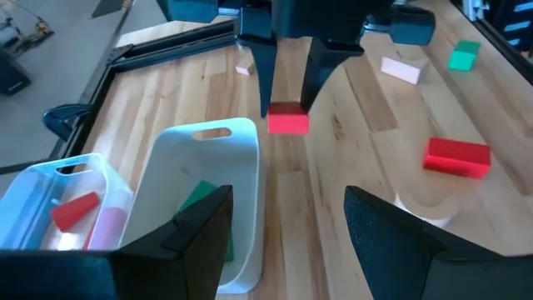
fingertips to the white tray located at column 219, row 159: 29.4 cm.
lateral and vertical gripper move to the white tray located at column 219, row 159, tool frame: Left by 8.2 cm, down by 8.8 cm.
